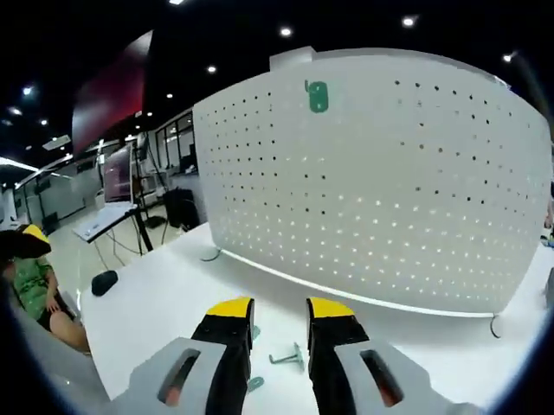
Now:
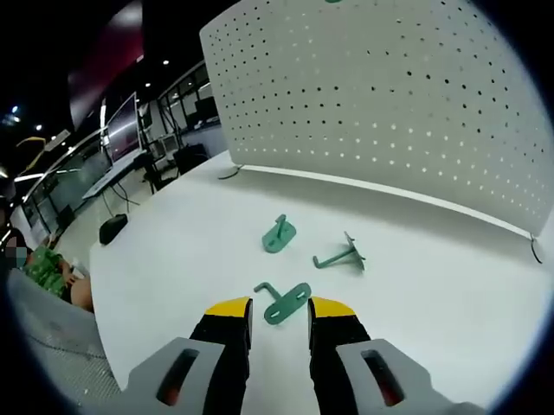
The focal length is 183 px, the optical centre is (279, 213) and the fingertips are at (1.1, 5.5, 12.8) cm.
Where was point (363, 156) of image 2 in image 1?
[338, 261]
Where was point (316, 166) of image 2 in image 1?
[293, 266]
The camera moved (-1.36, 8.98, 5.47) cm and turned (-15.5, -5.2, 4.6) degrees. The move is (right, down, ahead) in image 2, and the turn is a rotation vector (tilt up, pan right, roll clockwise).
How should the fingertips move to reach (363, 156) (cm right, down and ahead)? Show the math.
Same point in image 1: (338, 261)
Lens distortion: too large to triangulate
Estimated depth ≈ 24.0 cm
Right of the camera ≈ 12.2 cm
Down from the camera ≈ -8.3 cm
Offset = (right, down, depth) − fingertips = (12.2, -8.3, 24.0) − (1.1, 5.5, 12.8) = (11.1, -13.8, 11.2) cm
Between the fingers? no
